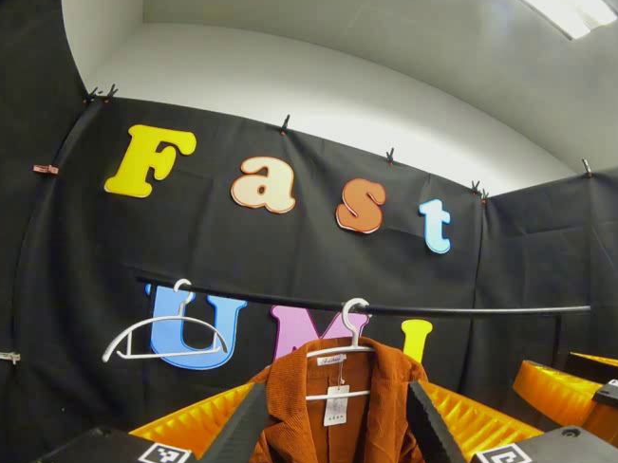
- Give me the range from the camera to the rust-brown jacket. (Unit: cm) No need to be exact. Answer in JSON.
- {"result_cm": 39}
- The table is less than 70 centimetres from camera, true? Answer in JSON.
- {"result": null}
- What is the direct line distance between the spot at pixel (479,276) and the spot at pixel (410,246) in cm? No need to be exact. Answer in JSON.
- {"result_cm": 30}
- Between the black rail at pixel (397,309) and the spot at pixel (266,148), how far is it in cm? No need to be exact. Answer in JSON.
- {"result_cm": 92}
